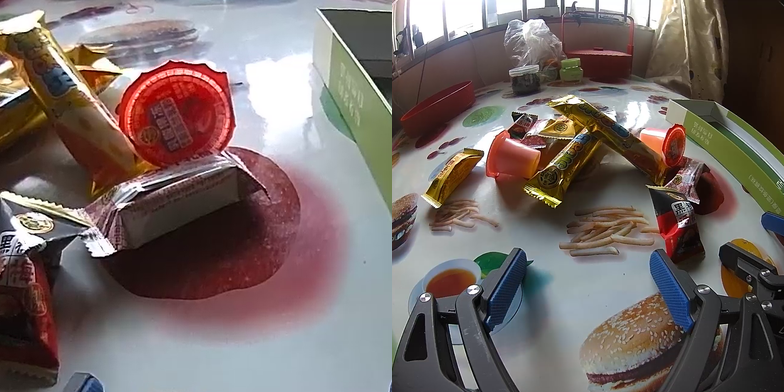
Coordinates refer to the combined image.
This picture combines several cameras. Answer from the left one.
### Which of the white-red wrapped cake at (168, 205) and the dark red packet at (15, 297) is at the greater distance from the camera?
the white-red wrapped cake

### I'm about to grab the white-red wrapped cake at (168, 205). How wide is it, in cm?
2.1 cm

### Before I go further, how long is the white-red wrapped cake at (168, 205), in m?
0.061 m

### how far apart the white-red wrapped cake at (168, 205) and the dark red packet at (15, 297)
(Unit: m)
0.061 m

